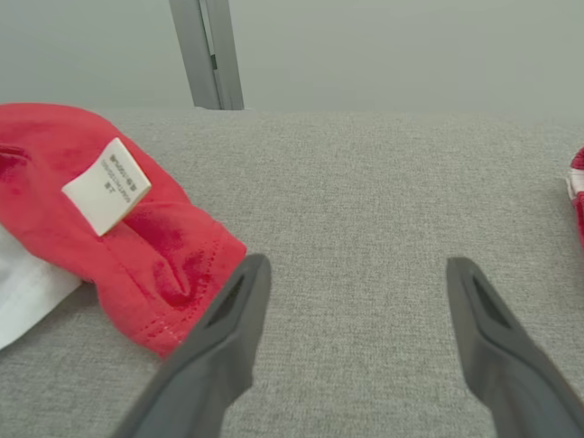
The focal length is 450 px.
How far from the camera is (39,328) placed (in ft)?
0.64

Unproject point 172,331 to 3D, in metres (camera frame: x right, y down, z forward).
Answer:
(-0.043, 0.042, 0.168)

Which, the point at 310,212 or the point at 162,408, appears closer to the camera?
the point at 162,408

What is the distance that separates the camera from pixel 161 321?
0.551 feet

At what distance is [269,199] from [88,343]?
11.7cm

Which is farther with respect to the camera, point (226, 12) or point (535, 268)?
point (226, 12)

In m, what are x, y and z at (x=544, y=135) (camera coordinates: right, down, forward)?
(0.190, -0.063, 0.317)

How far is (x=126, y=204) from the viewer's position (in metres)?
0.18

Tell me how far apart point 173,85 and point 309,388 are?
0.62 meters

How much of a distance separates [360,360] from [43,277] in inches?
5.29

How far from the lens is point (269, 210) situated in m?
0.25

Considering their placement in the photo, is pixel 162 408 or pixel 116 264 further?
pixel 116 264

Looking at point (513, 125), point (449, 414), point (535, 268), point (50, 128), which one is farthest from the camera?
point (513, 125)

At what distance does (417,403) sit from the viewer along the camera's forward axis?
157 millimetres

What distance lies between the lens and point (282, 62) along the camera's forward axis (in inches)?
25.62

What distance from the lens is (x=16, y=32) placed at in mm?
673

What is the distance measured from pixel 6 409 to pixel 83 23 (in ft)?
2.04

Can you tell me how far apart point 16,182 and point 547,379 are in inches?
8.19

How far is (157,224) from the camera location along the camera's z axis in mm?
194

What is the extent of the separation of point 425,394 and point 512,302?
0.06m

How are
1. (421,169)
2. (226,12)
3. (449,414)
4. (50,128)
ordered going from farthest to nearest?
(226,12) > (421,169) > (50,128) > (449,414)

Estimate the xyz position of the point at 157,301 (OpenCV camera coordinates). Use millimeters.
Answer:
(-50, 31, 171)

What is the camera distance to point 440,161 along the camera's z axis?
0.29 m
